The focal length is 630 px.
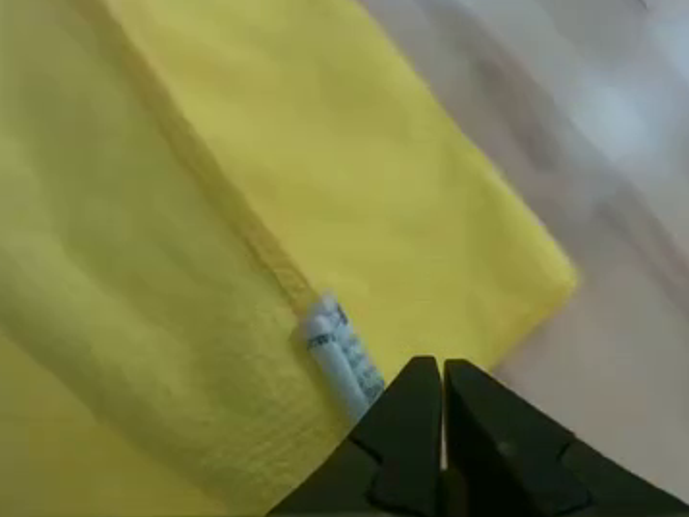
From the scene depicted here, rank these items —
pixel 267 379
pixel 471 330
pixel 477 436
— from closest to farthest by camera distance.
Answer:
pixel 477 436 → pixel 267 379 → pixel 471 330

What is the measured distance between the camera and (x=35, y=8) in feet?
0.672

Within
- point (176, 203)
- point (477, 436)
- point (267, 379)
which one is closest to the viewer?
point (477, 436)

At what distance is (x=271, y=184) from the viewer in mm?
203

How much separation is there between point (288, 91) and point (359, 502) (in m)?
0.183

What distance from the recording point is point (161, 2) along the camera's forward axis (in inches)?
8.71

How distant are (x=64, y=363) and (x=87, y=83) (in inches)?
3.36

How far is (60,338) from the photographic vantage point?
0.171m

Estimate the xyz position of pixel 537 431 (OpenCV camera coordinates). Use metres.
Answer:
(0.024, 0.021, 0.075)

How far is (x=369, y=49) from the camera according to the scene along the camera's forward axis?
235mm

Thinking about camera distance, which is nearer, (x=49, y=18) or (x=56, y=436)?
(x=56, y=436)

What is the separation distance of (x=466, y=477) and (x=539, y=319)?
0.464 feet

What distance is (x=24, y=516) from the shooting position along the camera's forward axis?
16.5 cm

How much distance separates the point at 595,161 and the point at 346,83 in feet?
0.361

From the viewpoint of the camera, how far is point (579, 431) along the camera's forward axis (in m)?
0.212

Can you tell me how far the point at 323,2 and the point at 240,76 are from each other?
0.158ft

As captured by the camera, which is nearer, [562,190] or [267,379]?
[267,379]

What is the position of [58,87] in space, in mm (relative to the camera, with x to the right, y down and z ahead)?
(-85, -51, 197)

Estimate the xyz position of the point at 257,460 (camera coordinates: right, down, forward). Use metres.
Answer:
(-0.021, 0.050, 0.158)

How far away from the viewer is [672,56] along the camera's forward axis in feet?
0.960

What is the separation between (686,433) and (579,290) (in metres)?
0.066

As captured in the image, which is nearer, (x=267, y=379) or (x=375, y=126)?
(x=267, y=379)

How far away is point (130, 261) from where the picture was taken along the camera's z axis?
180mm
